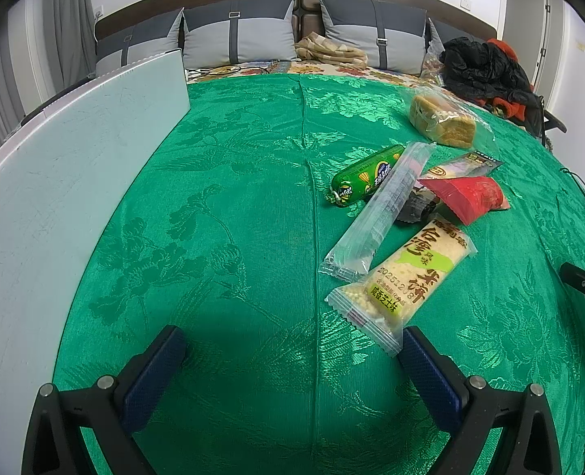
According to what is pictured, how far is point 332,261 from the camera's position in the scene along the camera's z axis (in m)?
0.129

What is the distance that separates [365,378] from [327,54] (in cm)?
119.3

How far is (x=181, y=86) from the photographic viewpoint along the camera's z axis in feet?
0.891

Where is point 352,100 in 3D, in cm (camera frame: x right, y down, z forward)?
(9.0, -20.9, 33.2)

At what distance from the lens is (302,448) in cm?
7.4

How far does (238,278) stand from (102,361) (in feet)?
0.298

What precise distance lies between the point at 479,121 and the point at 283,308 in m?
0.315

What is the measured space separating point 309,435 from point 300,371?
0.098ft

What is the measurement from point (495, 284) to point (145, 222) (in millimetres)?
247

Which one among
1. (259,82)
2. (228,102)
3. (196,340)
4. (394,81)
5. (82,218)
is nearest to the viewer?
(196,340)

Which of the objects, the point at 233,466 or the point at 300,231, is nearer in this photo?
the point at 233,466

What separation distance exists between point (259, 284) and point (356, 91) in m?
0.390

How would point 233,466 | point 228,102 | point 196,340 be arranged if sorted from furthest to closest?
point 228,102
point 196,340
point 233,466

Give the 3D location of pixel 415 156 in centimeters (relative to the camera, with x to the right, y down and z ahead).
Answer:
(9.0, -6.1, 16.2)

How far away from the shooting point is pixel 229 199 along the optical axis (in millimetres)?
172

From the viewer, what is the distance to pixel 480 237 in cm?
15.1

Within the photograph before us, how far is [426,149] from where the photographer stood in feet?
0.544

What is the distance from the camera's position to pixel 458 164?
19.4cm

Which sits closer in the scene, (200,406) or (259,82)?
(200,406)

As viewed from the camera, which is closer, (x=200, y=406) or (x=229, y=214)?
(x=200, y=406)

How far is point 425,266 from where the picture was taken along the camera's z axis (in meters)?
0.114

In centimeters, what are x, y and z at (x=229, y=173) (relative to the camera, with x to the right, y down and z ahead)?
(-5.0, -5.2, 19.4)

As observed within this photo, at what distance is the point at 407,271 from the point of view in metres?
0.113
